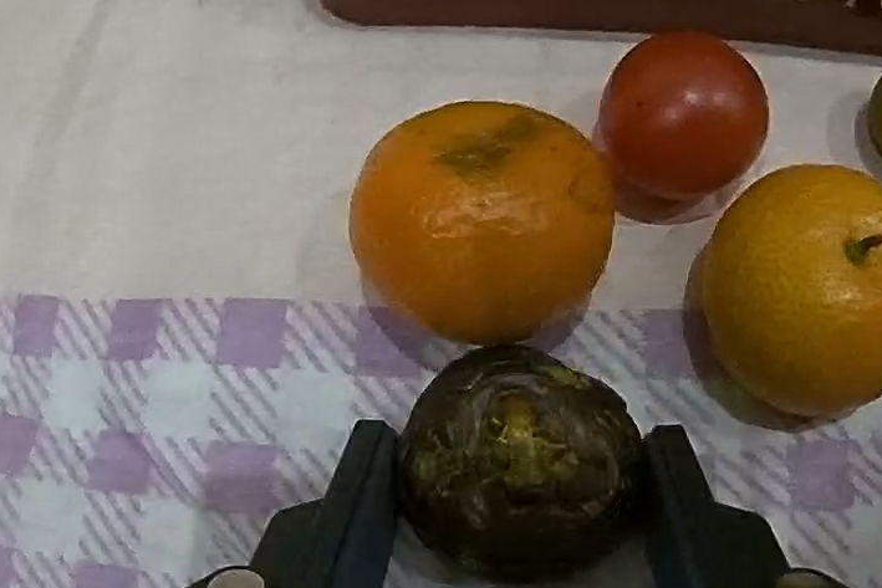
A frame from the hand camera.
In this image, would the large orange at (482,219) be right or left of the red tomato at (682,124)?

Left.

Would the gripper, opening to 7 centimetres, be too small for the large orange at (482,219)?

No.

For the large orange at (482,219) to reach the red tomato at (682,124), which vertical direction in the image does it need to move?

Up.

